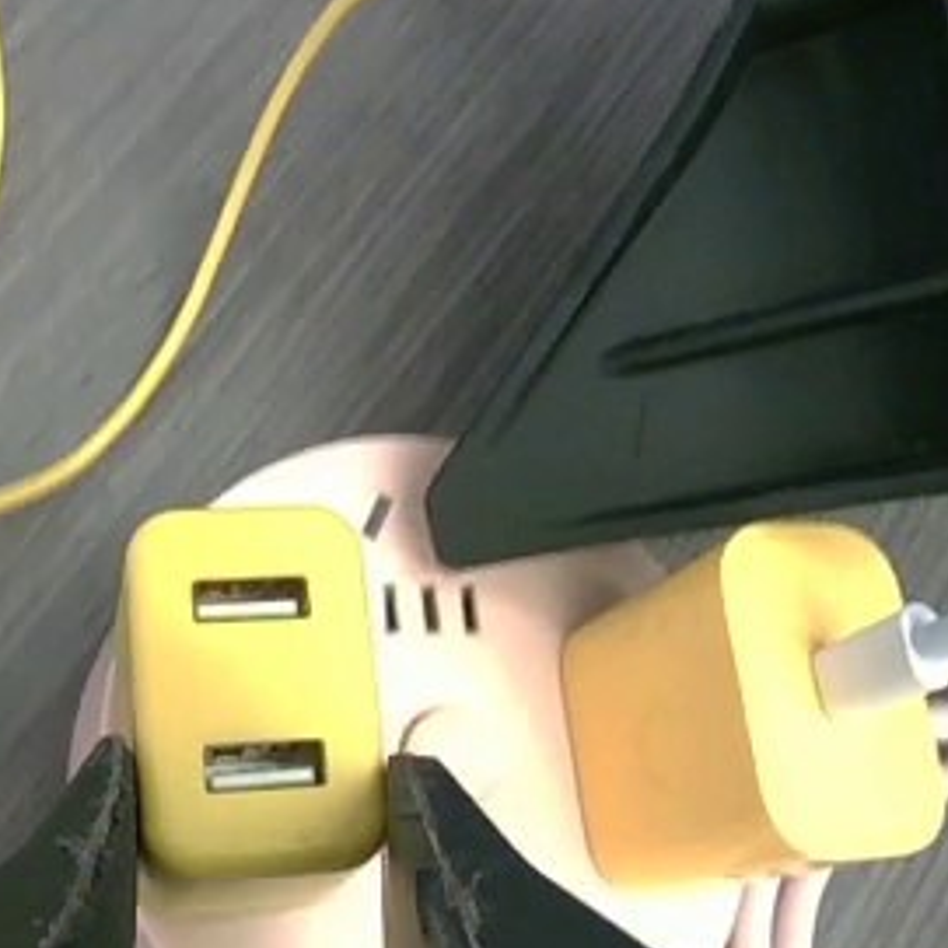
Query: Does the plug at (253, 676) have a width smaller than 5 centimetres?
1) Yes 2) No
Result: 1
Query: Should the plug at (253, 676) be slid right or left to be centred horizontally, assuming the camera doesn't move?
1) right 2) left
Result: 1
